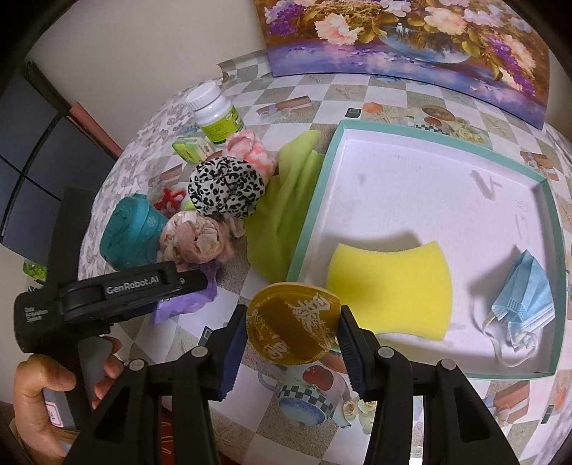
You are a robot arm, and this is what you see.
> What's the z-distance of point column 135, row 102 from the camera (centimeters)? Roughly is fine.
Roughly 63 cm
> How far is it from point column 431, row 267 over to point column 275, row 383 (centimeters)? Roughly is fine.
Roughly 16 cm
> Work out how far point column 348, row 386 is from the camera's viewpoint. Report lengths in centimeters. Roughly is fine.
Roughly 15 cm
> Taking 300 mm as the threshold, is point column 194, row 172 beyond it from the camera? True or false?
False
